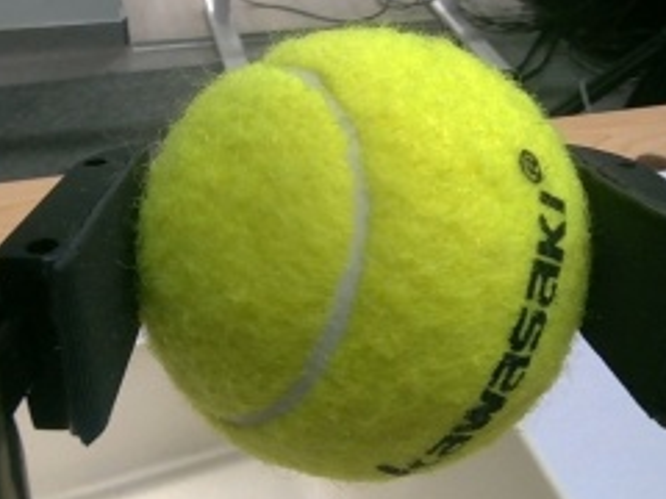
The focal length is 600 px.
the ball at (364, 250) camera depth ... 0.059 m
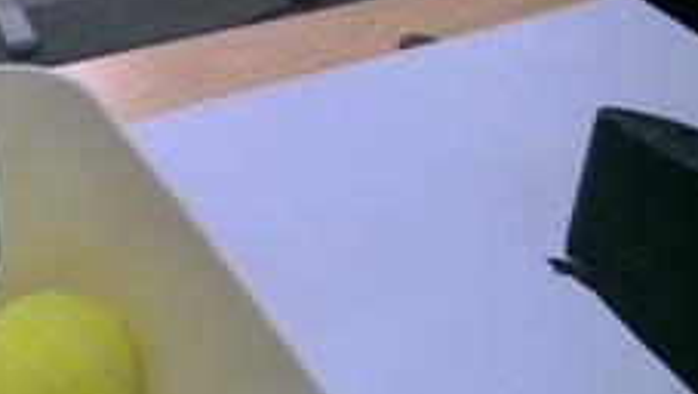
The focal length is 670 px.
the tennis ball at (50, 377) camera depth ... 0.229 m
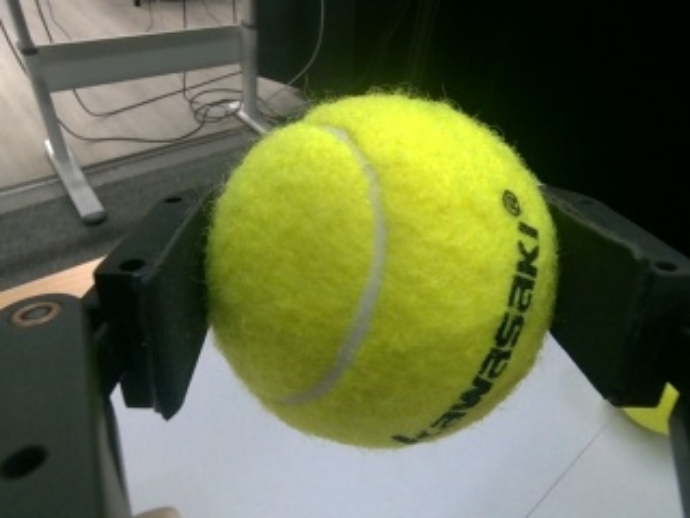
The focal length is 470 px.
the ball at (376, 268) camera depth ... 0.058 m
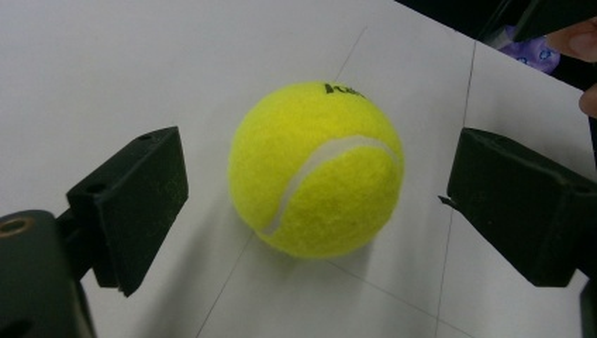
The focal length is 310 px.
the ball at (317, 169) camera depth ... 0.090 m
